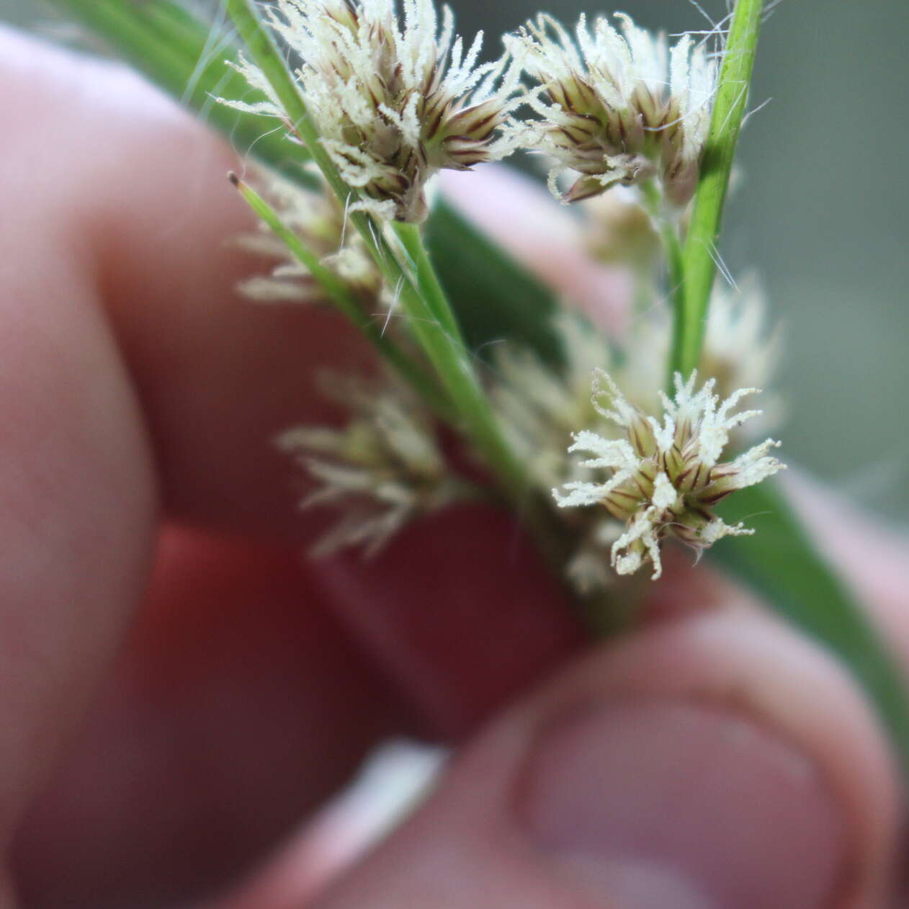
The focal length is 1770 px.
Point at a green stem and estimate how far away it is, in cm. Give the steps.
Position in the image: (348, 304)
Edges: (231, 177), (455, 422)
Size in pixels = √((455 − 231)² + (422 − 177)²) = 332 px
Physical size ≈ 1.5 cm
Distance = focal length × physical size / size in pixels = 1770 × 1.5 / 332 = 8.0 cm
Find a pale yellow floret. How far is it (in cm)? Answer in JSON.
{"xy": [666, 469], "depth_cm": 7.1}
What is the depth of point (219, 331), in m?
0.110
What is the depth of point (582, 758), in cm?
11.6
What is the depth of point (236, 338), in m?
0.110
